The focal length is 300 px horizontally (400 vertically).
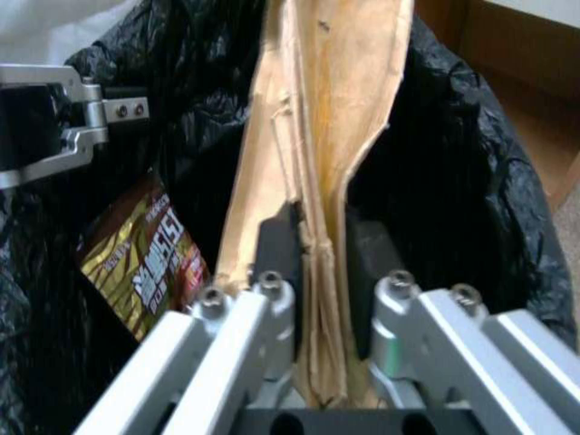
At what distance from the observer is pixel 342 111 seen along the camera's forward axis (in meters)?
0.137

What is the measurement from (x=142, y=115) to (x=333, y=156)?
14.3 cm

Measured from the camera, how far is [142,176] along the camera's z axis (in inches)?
8.86

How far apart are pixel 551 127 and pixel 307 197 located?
80.7cm

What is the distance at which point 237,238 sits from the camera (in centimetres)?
13.4

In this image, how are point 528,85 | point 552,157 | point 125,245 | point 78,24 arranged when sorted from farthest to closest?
point 528,85 > point 552,157 > point 78,24 > point 125,245

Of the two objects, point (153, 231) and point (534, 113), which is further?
point (534, 113)

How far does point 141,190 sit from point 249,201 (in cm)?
12.8

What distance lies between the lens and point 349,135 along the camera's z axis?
0.134 metres

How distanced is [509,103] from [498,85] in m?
0.070

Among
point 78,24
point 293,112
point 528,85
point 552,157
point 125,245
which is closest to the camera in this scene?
point 293,112

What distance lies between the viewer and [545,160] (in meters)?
0.601

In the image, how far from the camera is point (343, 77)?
13.8 centimetres

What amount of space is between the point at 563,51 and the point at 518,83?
0.094 m

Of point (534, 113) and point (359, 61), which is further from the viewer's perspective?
point (534, 113)

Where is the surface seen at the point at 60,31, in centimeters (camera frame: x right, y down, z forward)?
(-25.0, -15.1, 30.9)

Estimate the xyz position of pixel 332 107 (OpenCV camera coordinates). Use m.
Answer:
(0.018, -0.039, 0.136)

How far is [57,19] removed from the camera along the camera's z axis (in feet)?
0.991

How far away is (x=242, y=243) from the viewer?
13.3cm

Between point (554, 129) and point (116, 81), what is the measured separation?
845 millimetres

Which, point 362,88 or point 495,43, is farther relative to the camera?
point 495,43

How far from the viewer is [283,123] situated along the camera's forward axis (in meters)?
0.131

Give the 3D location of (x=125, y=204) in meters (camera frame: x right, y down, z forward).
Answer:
(-0.121, -0.008, 0.210)
